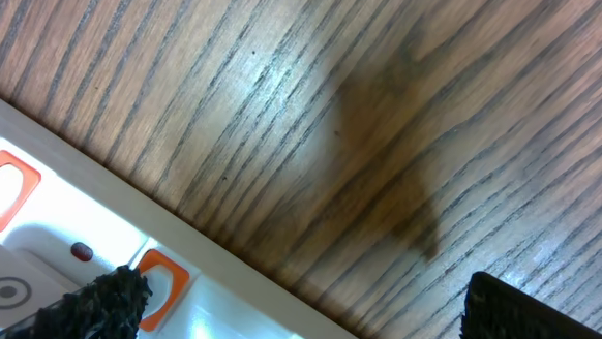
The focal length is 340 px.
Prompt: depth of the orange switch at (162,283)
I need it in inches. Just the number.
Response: 4.0

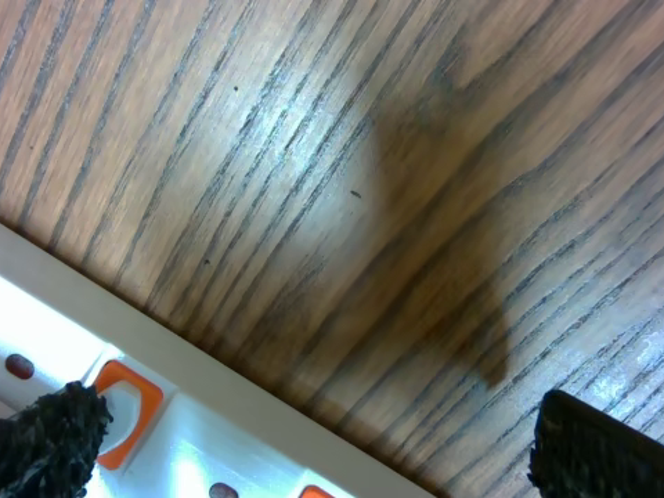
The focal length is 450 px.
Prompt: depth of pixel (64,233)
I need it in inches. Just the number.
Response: 4.5

